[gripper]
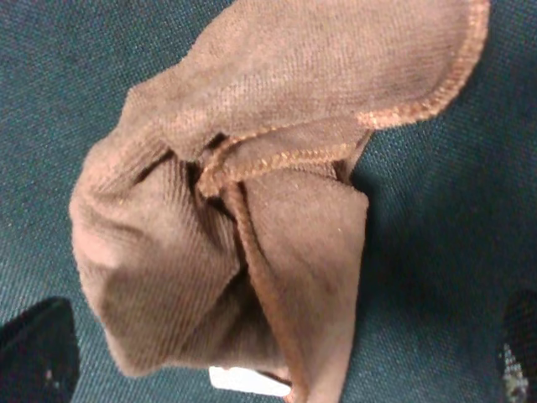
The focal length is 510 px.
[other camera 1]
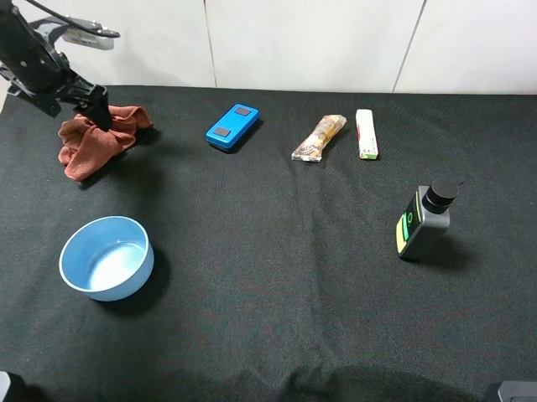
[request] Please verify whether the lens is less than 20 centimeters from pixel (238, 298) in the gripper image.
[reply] yes
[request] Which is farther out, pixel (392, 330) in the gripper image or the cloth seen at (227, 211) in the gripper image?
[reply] pixel (392, 330) in the gripper image
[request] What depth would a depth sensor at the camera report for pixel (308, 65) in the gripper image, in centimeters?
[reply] 14.5 centimeters
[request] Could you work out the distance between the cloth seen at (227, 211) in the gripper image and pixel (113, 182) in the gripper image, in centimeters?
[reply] 3.6 centimeters
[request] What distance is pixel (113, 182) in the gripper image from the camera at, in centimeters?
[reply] 15.4 centimeters
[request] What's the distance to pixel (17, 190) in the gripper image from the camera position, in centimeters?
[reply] 21.6 centimeters
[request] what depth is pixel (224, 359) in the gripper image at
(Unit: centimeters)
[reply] 16.8 centimeters
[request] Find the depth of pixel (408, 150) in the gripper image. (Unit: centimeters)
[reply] 21.0 centimeters
